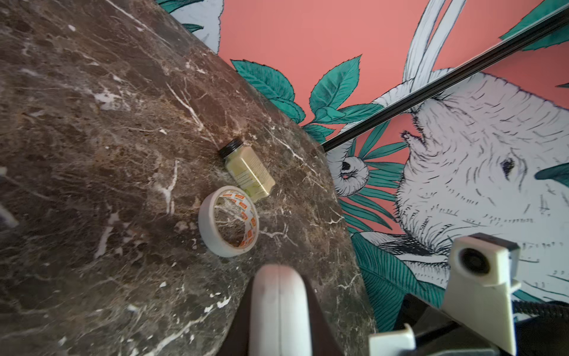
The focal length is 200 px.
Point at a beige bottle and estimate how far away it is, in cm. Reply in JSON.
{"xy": [244, 165], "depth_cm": 32.1}
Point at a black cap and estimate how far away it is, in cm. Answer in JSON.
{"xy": [236, 144], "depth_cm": 32.1}
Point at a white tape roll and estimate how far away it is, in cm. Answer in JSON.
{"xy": [230, 192], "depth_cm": 30.1}
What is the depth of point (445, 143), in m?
0.660
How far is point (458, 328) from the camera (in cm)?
17.0
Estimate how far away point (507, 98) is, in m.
0.595
